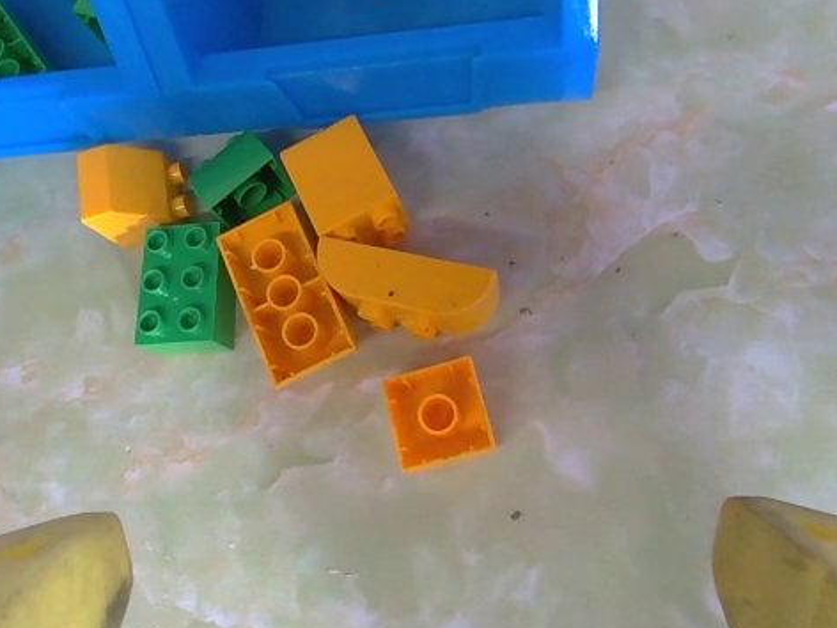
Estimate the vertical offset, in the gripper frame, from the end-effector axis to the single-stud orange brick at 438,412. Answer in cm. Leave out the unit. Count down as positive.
6.9
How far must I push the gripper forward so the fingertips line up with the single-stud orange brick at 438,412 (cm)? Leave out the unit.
12.1
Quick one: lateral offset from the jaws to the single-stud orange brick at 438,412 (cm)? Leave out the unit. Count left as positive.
-0.9
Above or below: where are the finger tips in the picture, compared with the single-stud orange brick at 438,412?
below
